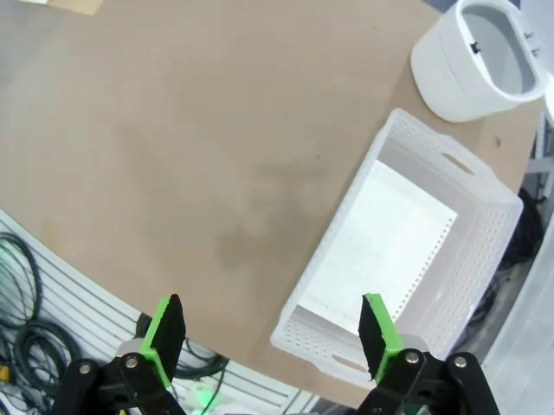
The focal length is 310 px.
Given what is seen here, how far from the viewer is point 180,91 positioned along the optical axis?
37.4 centimetres

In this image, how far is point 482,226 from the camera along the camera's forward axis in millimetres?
368

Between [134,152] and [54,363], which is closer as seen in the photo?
[134,152]

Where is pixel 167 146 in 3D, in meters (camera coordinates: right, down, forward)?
(-0.140, -0.088, 0.380)

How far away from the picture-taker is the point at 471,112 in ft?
1.05

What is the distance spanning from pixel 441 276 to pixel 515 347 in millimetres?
1282

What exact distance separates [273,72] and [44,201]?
0.38 metres

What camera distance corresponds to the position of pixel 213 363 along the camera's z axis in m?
0.53

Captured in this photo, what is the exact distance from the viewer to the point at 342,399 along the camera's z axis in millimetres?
406

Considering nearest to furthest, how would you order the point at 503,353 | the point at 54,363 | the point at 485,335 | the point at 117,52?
1. the point at 117,52
2. the point at 54,363
3. the point at 503,353
4. the point at 485,335

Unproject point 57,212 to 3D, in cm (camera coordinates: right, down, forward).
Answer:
(-32.4, -0.4, 38.6)

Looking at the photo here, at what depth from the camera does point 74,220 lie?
387 mm

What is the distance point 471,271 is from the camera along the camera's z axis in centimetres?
35.5

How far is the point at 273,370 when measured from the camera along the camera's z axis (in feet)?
1.32

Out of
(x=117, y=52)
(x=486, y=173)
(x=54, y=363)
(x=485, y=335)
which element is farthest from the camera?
(x=485, y=335)

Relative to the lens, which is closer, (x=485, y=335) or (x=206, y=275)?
(x=206, y=275)

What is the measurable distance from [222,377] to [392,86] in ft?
1.85

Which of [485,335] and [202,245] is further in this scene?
[485,335]

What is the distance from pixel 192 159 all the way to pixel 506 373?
5.237 feet

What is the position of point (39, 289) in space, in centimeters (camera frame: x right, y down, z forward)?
(-52.5, 16.3, 54.0)

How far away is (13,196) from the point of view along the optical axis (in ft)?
1.26

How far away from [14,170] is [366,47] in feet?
1.87

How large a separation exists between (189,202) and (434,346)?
0.37 meters
